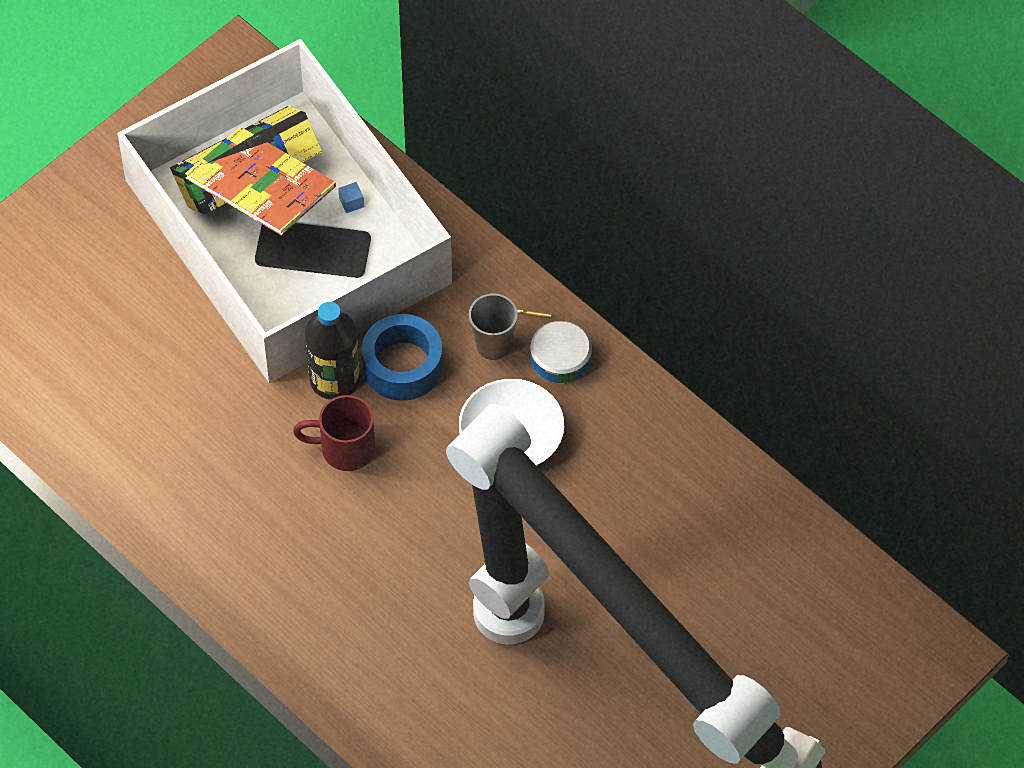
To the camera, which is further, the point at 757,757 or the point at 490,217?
the point at 490,217

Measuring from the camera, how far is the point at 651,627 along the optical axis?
13.400ft

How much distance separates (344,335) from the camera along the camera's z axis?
15.062ft

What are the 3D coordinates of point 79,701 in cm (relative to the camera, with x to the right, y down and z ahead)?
(-64.0, 47.0, 504.4)

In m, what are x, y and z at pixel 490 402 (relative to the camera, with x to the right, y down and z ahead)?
(-0.030, 0.025, 4.684)

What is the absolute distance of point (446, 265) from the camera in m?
4.75

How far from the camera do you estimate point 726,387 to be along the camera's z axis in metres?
5.44

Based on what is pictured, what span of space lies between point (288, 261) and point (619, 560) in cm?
90.0

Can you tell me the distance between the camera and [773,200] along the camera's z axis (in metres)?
4.91

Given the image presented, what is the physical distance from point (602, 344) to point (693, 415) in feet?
0.55

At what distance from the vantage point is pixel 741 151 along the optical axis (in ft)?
16.04

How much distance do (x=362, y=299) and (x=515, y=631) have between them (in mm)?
528

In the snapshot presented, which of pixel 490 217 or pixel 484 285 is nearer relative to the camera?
pixel 484 285

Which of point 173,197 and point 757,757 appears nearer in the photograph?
point 757,757

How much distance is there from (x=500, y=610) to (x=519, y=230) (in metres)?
1.33

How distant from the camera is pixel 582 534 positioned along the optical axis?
4.12 metres

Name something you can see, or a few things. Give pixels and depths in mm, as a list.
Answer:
- cup (493, 325): 4742 mm

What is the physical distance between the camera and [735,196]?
16.379 feet
